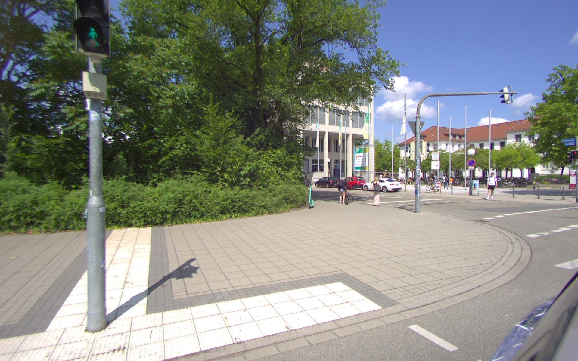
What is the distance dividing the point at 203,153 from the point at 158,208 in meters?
2.60

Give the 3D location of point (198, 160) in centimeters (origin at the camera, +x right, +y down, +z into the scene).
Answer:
(-315, -58, 1083)

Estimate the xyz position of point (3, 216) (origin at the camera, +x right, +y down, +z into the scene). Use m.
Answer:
(-6.65, 0.89, 7.06)

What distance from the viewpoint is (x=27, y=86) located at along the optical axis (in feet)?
24.6

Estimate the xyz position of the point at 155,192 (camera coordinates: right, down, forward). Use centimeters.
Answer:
(-385, 44, 890)

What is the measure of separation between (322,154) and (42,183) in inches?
2054

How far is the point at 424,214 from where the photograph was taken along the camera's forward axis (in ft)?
39.6

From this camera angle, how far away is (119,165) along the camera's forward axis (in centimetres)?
857

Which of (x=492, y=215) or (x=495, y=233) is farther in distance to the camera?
(x=492, y=215)

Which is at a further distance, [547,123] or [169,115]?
[547,123]

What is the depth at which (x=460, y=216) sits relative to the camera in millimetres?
11960

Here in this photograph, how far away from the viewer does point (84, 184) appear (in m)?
8.94

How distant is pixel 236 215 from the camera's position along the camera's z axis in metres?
9.91

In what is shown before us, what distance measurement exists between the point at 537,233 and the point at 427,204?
8.92 metres

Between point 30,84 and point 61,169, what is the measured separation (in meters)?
2.42

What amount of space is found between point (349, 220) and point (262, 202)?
3.05 metres

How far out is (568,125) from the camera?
921 inches

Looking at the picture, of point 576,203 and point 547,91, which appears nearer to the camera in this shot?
point 576,203

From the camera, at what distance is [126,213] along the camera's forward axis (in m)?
8.01

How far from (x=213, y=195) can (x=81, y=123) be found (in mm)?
3964

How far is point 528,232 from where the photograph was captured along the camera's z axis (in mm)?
8448

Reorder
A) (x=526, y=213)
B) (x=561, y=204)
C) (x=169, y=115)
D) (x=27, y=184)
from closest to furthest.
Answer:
(x=27, y=184) → (x=169, y=115) → (x=526, y=213) → (x=561, y=204)

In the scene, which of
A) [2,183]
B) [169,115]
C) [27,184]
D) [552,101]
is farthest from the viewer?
[552,101]
